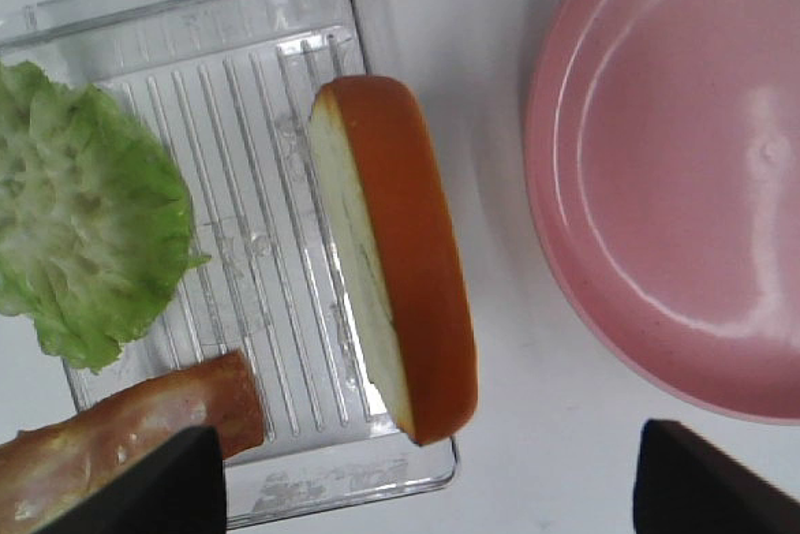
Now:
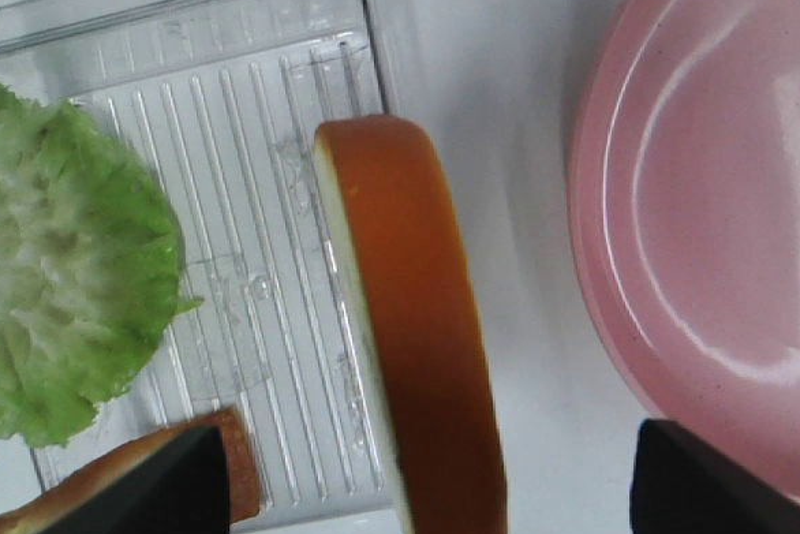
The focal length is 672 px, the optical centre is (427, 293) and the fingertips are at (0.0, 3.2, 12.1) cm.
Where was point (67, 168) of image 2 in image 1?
[91, 142]
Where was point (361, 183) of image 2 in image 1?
[361, 119]
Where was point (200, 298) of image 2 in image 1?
[207, 255]
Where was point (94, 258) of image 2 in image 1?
[116, 219]
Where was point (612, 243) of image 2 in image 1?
[563, 202]
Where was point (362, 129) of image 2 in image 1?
[359, 81]
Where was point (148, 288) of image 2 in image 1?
[162, 246]
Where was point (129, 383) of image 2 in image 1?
[146, 328]
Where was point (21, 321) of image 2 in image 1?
[59, 266]
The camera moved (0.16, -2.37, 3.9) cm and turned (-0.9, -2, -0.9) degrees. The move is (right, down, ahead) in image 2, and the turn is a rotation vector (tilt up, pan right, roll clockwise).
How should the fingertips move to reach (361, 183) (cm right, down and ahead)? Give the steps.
Match in image 1: (361, 119)
Lens distortion: small
With the camera's turn undone = (361, 119) rotated by (0.9, 2, 0.9) degrees = (387, 107)
Disparity in y = 107 - 183 = -76 px
Pixels from centre = 107 - 293 = -186 px
Depth = (focal length * move down - pixels from centre * move ahead) / disparity = (672 * (-2.37) - (-186) * 3.9) / (-76) = (-1592.64 - (-725.4)) / (-76) = -867.24 / (-76) = 11.4 cm
Right of the camera = (x - centre x) * depth / focal length = (361 - 427) * 11.4 / 672 = -1.1 cm
Down from the camera = (y - centre y) * depth / focal length = (183 - 293) * 11.4 / 672 = -1.9 cm
Offset = (right, down, depth) - fingertips = (-1.1, -1.9, 11.4) - (0.0, 3.2, 12.1) = (-1.1, -5.1, -0.7) cm
Is that point where the fingertips would close? no
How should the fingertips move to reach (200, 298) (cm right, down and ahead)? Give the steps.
Match in image 1: (207, 255)
Lens distortion: small
With the camera's turn undone = (207, 255) rotated by (0.9, 2, 0.9) degrees = (233, 242)
Disparity in y = 242 - 298 = -56 px
Pixels from centre = 242 - 293 = -51 px
Depth = (focal length * move down - pixels from centre * move ahead) / disparity = (672 * (-2.37) - (-51) * 3.9) / (-56) = (-1592.64 - (-198.9)) / (-56) = -1393.74 / (-56) = 24.9 cm
Right of the camera = (x - centre x) * depth / focal length = (200 - 427) * 24.9 / 672 = -8.4 cm
Down from the camera = (y - centre y) * depth / focal length = (298 - 293) * 24.9 / 672 = 0.2 cm
Offset = (right, down, depth) - fingertips = (-8.4, 0.2, 24.9) - (0.0, 3.2, 12.1) = (-8.4, -3.0, 12.8) cm
Is that point where the fingertips would close? no
